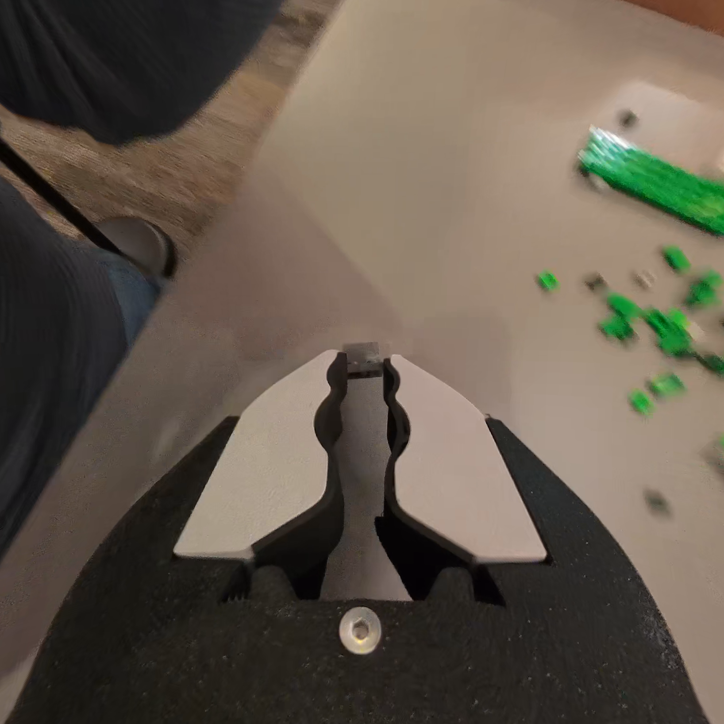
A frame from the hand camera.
**Compute the depth of the surface at column 425, row 170 in camera coordinates. Use millimetres.**
215mm

**Please tell me the depth of the surface at column 707, row 637 as seen from the camera. Use millimetres.**
151mm

**hey which is further back, the surface at column 306, row 369 or the surface at column 215, row 227**
The surface at column 215, row 227

**distance camera the surface at column 23, row 511
Use millimetres.**
166mm

**Which of the two, the surface at column 597, row 428 or the surface at column 315, row 17, is further from the camera?**
The surface at column 315, row 17

